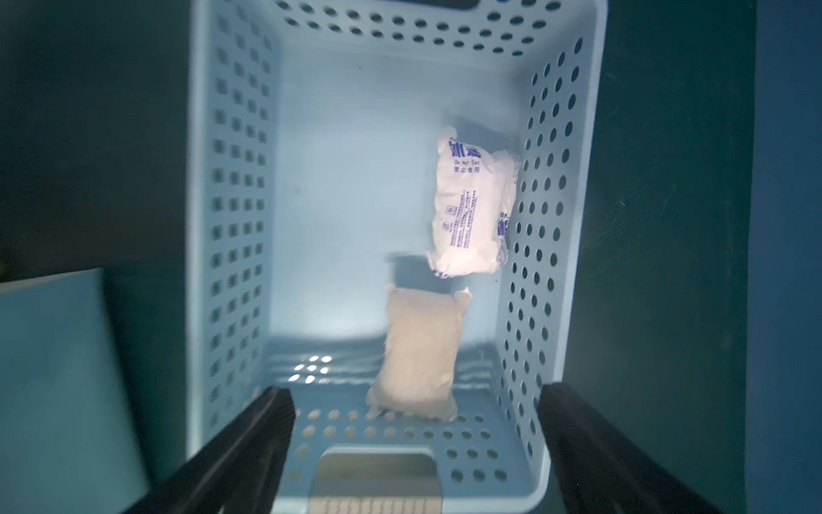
How wide does the ice pack measure?
6.0 centimeters
Distance of the ice pack from the lens?
20.8 centimeters
Depth to the plain beige pouch, please.
21.8 centimeters
I want to know how far the perforated basket is from the camera.
18.5 centimeters
